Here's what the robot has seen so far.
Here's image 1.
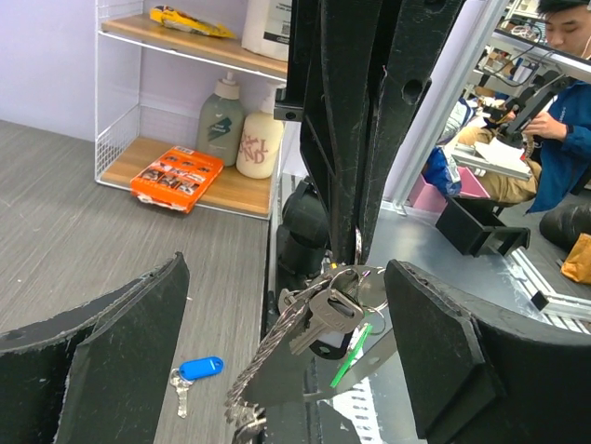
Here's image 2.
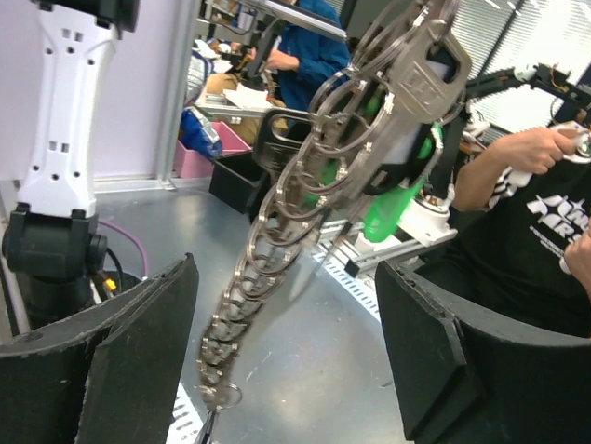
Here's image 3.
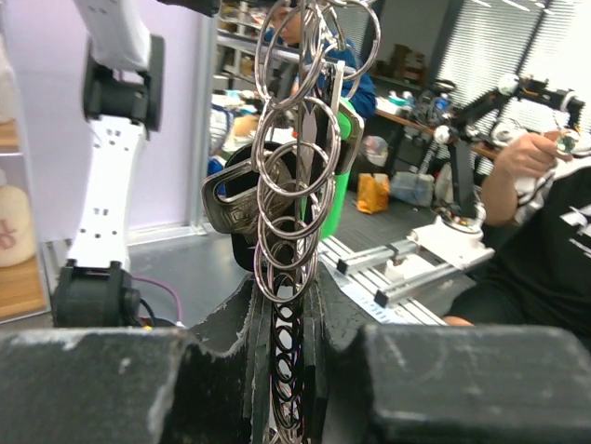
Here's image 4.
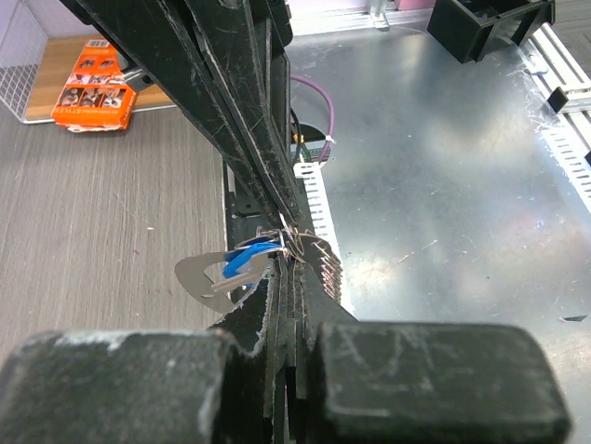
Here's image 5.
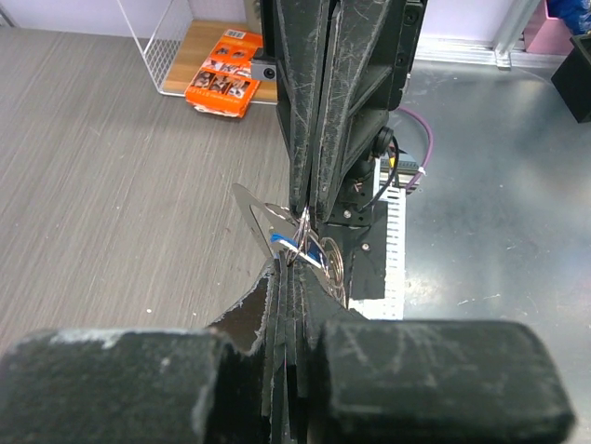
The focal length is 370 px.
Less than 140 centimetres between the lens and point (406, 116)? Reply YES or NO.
YES
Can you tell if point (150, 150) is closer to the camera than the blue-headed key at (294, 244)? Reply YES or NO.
NO
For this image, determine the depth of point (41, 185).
57.3 centimetres
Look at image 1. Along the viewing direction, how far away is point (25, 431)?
6.1 centimetres
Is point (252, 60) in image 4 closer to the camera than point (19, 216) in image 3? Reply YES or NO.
YES
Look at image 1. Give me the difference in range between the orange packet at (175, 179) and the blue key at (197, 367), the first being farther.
23.1 centimetres
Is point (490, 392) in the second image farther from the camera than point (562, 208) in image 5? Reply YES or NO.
NO
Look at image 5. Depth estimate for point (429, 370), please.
3.2 centimetres
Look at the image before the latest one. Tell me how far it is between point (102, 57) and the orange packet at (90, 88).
6.9 centimetres
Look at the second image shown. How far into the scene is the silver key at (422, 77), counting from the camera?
9.6 centimetres
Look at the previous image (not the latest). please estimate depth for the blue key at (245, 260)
15.6 centimetres
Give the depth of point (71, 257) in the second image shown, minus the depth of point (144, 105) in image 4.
-20.1 centimetres
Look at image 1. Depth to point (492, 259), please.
76.9 centimetres
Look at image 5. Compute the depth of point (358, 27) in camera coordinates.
12.1 centimetres
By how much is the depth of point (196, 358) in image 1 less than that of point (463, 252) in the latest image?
9.2 centimetres
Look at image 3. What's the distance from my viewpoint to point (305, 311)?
9.0 centimetres
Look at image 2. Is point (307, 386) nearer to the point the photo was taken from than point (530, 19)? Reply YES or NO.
YES
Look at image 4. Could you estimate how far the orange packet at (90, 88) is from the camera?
54.3 centimetres
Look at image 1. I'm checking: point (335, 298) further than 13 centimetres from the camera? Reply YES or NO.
YES
